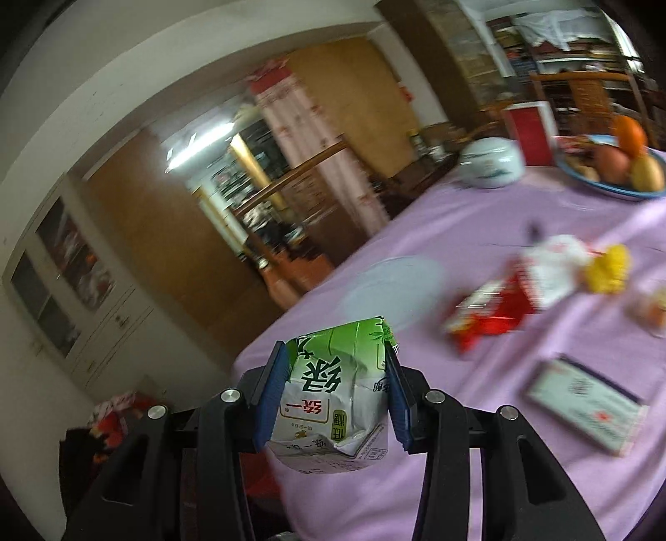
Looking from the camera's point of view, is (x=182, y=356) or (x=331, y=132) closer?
(x=182, y=356)

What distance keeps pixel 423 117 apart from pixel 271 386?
9.223 feet

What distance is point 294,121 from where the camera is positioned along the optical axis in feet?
5.246

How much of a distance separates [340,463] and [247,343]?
186.4 centimetres

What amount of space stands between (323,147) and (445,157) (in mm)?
1000

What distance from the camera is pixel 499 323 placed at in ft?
0.682

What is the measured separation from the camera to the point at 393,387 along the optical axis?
92 millimetres

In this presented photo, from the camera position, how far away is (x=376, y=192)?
1.937 m

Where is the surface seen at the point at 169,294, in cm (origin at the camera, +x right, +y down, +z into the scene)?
(-109.9, 6.8, 145.5)

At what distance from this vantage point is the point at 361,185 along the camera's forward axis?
6.135 feet

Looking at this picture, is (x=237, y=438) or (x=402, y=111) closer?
(x=237, y=438)

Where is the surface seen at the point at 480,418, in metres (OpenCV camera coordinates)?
(0.051, 0.047, 0.070)

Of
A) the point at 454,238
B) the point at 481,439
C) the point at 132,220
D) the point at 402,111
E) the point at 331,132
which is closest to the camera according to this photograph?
the point at 481,439

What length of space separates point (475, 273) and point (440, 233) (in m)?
0.136

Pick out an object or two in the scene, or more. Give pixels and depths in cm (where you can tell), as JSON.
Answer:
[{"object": "purple cloth", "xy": [478, 378], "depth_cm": 20.2}, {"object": "crumpled green-and-white drink carton", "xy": [337, 391], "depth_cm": 9.9}, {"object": "white wrapper", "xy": [554, 271], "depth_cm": 20.8}, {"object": "flat box", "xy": [583, 404]}, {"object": "pale lidded pot", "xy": [493, 162], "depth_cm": 38.5}, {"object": "red snack wrapper", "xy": [487, 316], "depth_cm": 20.9}]

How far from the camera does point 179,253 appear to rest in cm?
146.0

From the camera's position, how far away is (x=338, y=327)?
0.122m

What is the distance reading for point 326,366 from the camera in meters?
0.107
